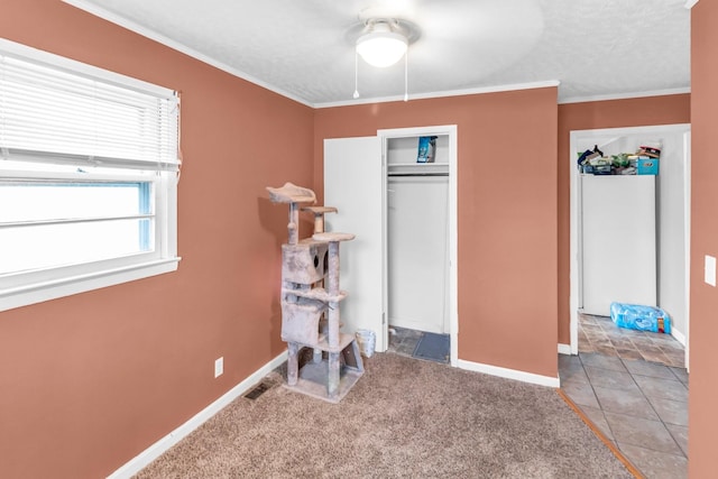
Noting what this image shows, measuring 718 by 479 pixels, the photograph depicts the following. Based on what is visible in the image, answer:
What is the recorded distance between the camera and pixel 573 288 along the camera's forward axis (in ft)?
10.9

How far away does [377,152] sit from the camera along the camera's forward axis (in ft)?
10.7

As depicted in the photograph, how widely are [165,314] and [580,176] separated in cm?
468

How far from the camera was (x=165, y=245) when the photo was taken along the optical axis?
206 centimetres

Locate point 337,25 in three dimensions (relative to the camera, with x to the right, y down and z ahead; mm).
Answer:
(-112, -1095, 1848)

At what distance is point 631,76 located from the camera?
2596 millimetres

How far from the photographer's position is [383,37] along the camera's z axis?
5.82 ft

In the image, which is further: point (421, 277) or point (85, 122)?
point (421, 277)

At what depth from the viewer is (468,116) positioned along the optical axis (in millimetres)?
2953

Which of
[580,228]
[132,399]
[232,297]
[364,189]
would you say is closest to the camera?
[132,399]

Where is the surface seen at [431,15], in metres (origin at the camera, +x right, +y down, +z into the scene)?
(0.34, -1.07, 1.72)

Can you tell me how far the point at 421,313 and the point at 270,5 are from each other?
3168 millimetres

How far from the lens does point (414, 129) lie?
313cm

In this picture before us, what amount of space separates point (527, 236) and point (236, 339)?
234 centimetres

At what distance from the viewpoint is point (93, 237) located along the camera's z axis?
1.77 metres

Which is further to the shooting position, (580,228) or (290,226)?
(580,228)

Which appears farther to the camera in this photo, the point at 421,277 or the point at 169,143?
the point at 421,277

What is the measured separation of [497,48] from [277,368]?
2.84 meters

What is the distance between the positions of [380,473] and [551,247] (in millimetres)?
1985

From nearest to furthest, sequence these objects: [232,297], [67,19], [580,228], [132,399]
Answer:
[67,19] → [132,399] → [232,297] → [580,228]

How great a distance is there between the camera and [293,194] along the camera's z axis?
2.57 meters

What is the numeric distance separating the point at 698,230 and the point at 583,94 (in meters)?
1.95

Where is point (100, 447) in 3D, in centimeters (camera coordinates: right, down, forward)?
(-125, 101, 175)
